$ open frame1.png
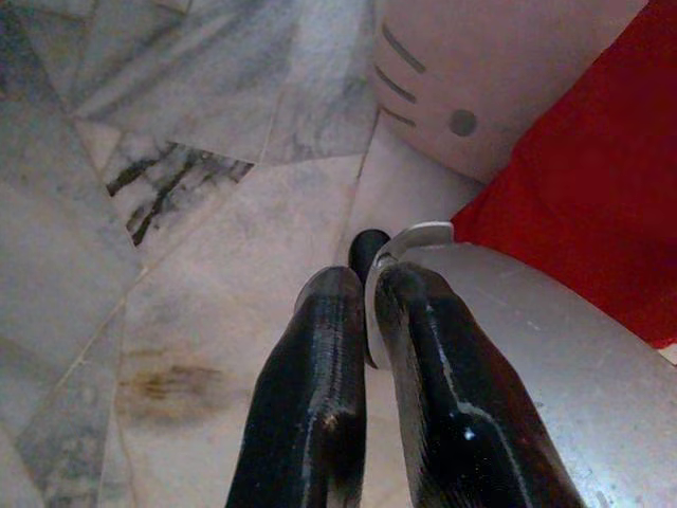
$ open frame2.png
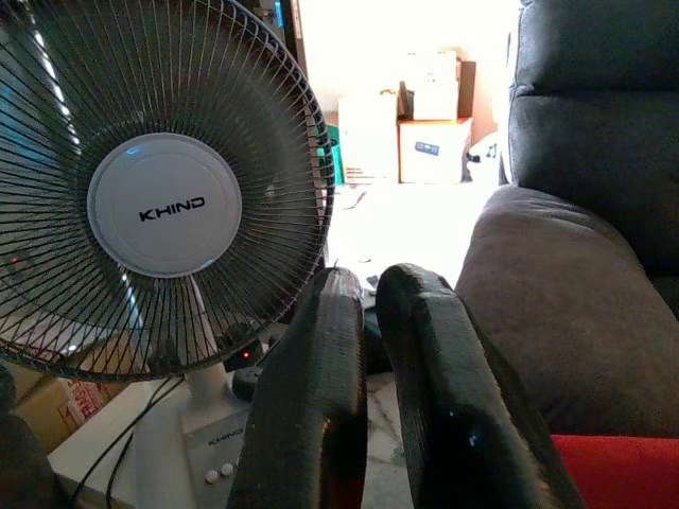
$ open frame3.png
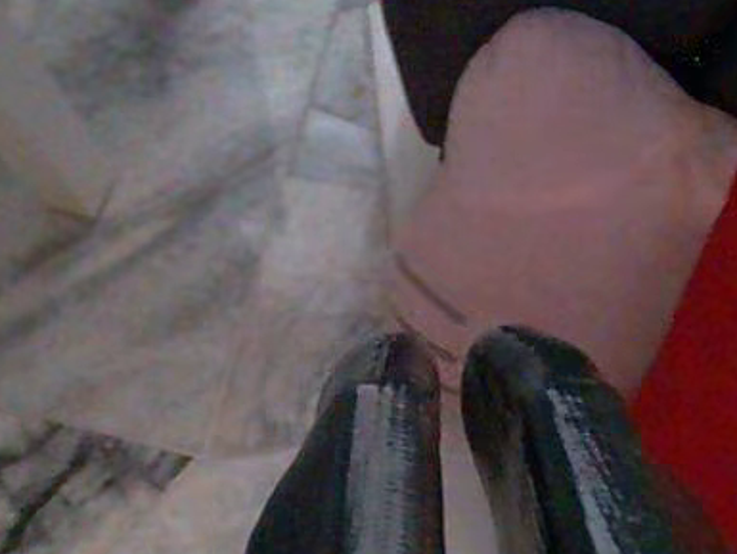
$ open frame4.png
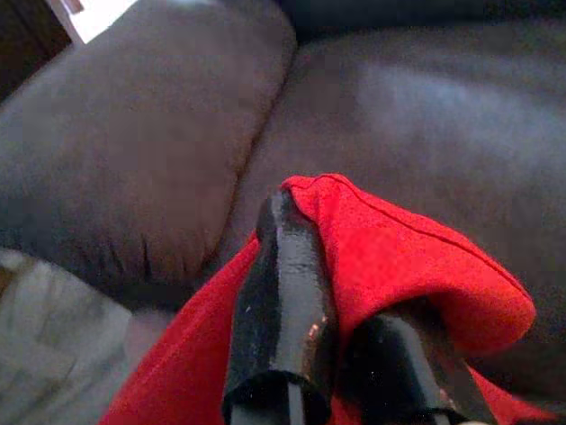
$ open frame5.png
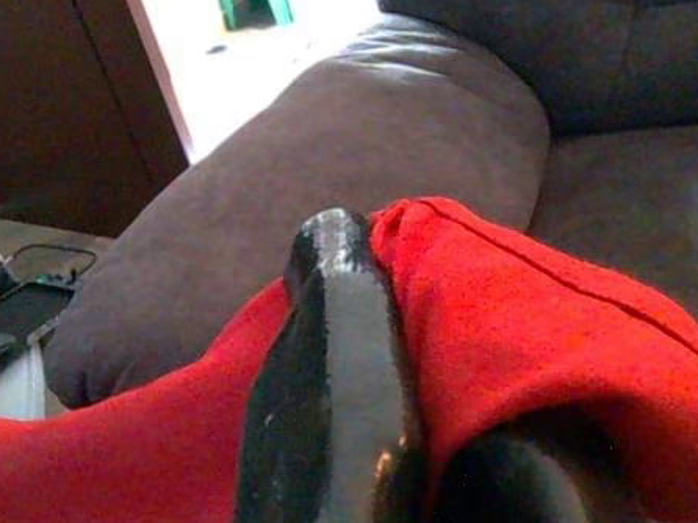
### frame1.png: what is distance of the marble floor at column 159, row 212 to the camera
62 centimeters

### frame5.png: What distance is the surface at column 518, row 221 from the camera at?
54 centimeters

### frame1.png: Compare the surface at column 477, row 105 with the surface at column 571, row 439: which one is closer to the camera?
The surface at column 571, row 439

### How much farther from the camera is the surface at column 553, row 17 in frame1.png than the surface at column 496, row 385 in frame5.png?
29 centimeters

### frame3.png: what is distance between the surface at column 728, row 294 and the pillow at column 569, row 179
12 centimeters

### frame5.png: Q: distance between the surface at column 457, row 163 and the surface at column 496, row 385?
48 centimeters

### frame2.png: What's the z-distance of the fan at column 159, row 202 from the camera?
31 centimeters

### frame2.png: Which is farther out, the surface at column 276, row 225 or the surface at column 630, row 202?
The surface at column 630, row 202

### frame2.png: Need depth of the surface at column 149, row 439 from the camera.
58 centimeters

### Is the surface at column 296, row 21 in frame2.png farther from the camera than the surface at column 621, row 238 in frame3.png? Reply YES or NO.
YES

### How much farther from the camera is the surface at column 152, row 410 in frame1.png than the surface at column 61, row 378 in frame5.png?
23 centimeters

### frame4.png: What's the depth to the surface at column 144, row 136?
36 centimeters

